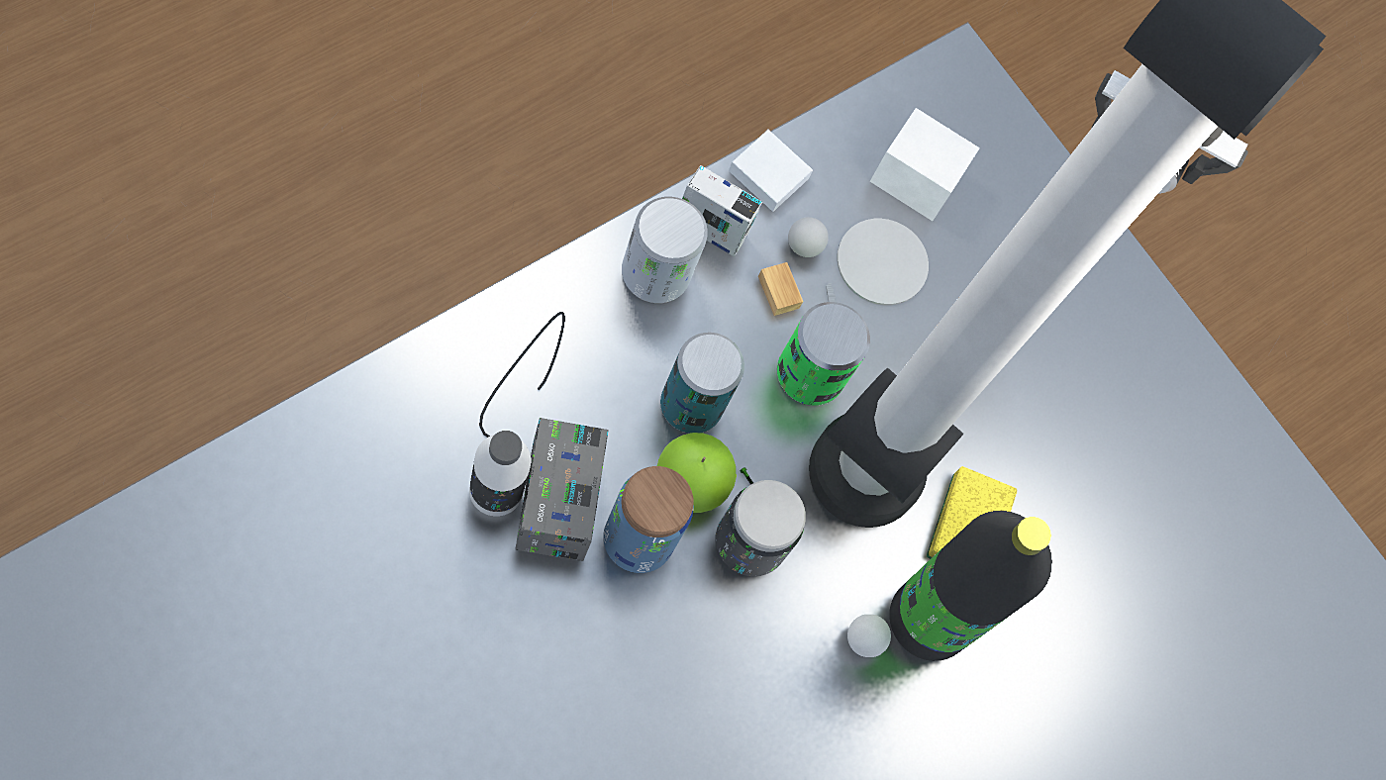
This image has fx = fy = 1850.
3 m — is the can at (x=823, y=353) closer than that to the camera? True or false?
true

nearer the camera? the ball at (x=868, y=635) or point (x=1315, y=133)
ball at (x=868, y=635)

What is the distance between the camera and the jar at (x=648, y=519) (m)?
1.72

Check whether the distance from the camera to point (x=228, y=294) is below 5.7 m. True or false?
true

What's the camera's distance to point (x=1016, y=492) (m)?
1.91

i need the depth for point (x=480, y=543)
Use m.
1.82

